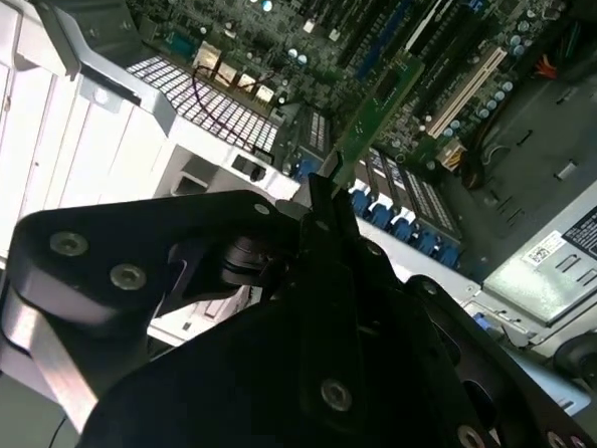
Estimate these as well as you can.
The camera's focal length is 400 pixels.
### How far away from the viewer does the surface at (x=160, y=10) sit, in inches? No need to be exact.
Approx. 13 inches

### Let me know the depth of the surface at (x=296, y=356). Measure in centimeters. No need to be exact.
Approx. 7 centimeters

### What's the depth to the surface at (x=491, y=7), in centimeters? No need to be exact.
Approx. 31 centimeters

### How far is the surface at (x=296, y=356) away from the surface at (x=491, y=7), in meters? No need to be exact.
Approx. 0.34 meters

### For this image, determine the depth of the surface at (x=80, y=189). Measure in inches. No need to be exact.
Approx. 18 inches

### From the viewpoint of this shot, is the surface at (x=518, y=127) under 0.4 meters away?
Yes

